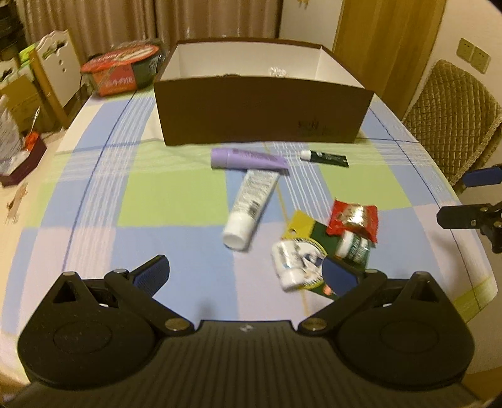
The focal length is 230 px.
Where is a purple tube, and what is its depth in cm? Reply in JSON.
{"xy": [223, 158], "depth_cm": 31.9}
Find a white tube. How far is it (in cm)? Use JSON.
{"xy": [259, 183], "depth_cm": 30.7}
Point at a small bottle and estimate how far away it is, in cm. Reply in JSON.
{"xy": [353, 248], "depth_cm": 23.5}
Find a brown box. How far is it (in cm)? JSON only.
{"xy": [216, 91], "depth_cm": 29.5}
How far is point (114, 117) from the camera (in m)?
0.414
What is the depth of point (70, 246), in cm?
23.9
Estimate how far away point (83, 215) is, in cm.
26.9
